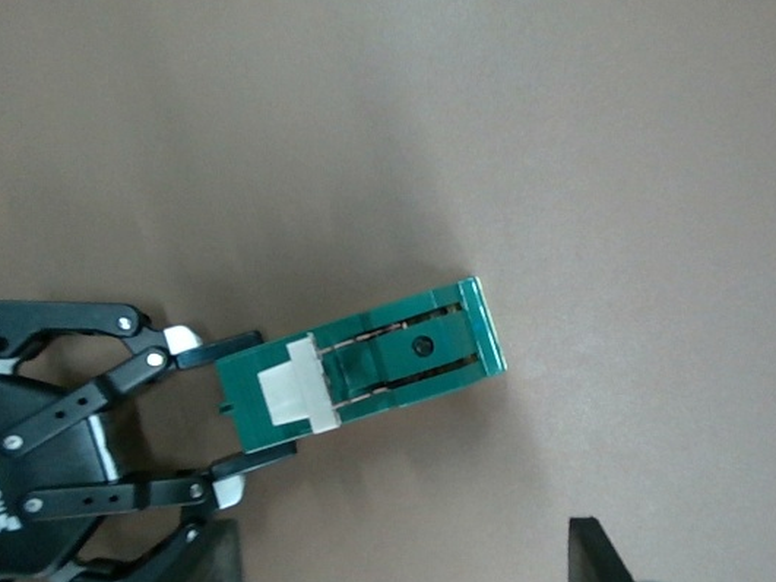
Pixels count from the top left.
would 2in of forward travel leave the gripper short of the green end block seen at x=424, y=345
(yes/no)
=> yes
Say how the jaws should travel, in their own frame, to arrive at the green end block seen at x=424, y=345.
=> 0.2in right, 1.8in up, 2.7in forward
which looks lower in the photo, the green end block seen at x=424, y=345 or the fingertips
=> the fingertips
